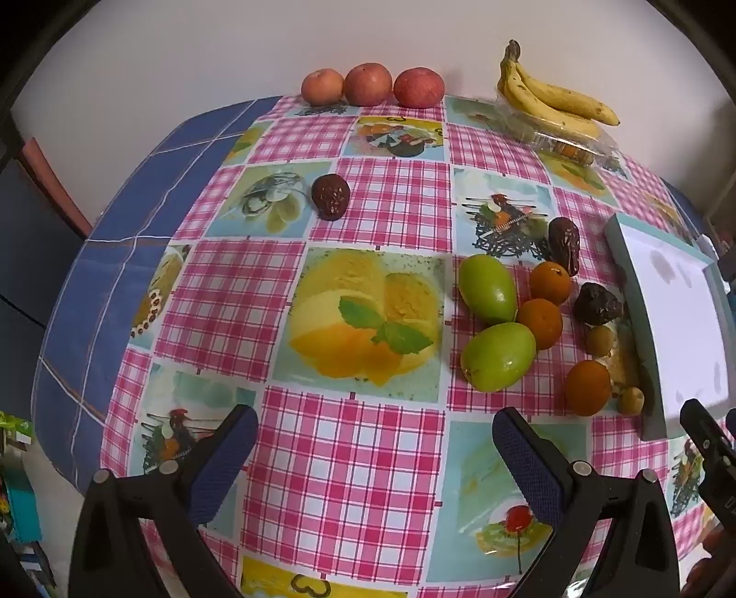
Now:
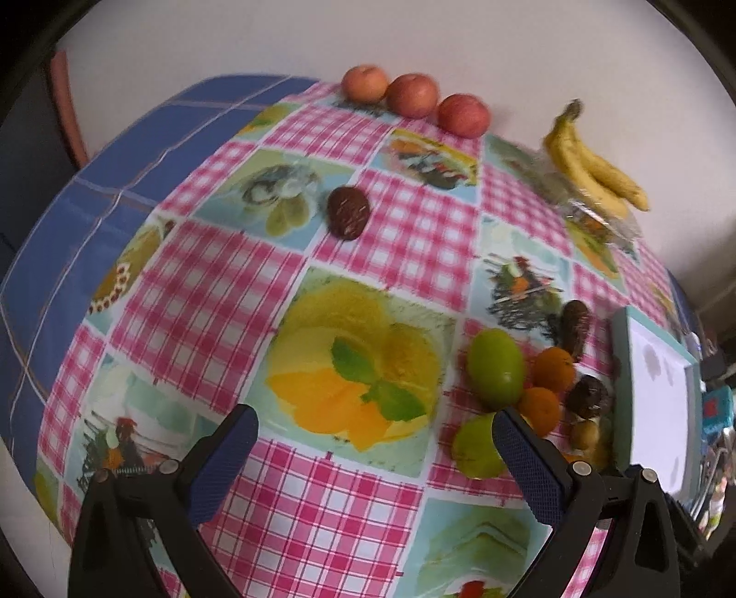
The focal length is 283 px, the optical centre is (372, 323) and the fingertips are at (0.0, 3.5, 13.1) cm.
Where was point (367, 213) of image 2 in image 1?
[348, 192]
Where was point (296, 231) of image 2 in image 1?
[293, 223]
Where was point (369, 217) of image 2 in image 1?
[351, 195]
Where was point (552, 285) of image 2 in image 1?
[534, 212]
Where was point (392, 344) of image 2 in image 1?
[390, 291]
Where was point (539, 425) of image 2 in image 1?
[540, 331]
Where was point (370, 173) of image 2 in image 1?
[345, 160]
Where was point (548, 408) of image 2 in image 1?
[547, 314]
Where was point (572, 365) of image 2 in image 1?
[569, 277]
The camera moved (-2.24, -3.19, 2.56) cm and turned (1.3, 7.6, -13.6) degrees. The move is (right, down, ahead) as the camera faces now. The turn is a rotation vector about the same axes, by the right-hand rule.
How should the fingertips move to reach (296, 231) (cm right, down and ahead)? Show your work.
Match in image 1: (293, 223)
Lens distortion: too large to triangulate
Estimated depth ≈ 20.7 cm
Right of the camera ≈ -5.9 cm
Down from the camera ≈ -7.2 cm
From the fingertips = (right, down, depth) − fingertips = (-5.9, -7.2, 20.7) − (0.0, 3.5, 13.1) = (-5.9, -10.7, 7.6) cm
Would closing now pinch that exact spot? no
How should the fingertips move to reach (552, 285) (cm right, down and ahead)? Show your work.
Match in image 1: (534, 212)
Lens distortion: too large to triangulate
Estimated depth ≈ 23.6 cm
Right of the camera ≈ 17.7 cm
Down from the camera ≈ -3.7 cm
From the fingertips = (right, down, depth) − fingertips = (17.7, -3.7, 23.6) − (0.0, 3.5, 13.1) = (17.7, -7.2, 10.5) cm
Would closing now pinch that exact spot? no
